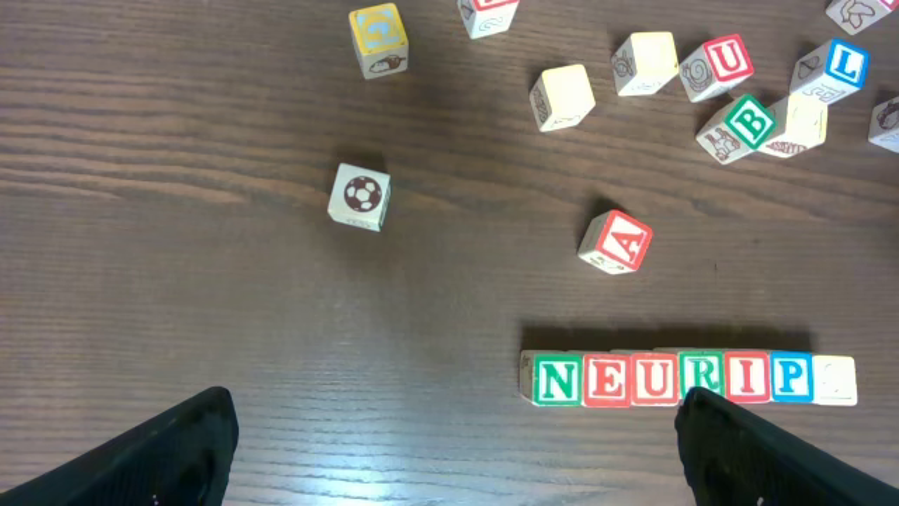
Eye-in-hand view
1. Does the robot need to move its hand up or down, as its camera sees things, to point at the block located at (x=644, y=58)? Tell me briefly.
Nudge it up.
2. how far left-right is the red-faced cube located at (x=613, y=248) relative to the hand
Tell me briefly.
Maybe 98 mm to the right.
3. right of the claw: the block located at (x=644, y=58)? Write 1 for yes and 0 for no.
1
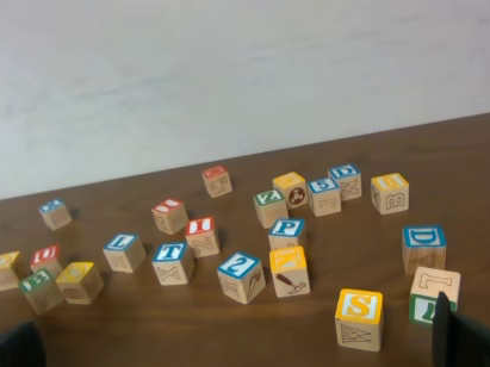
4. how far left-right is the red-faced cube located at (x=202, y=236) relative to the hand
Tell me briefly.
Maybe 34 mm to the left.
5. right of the claw: the block located at (x=360, y=303)? Write 1 for yes and 0 for no.
1
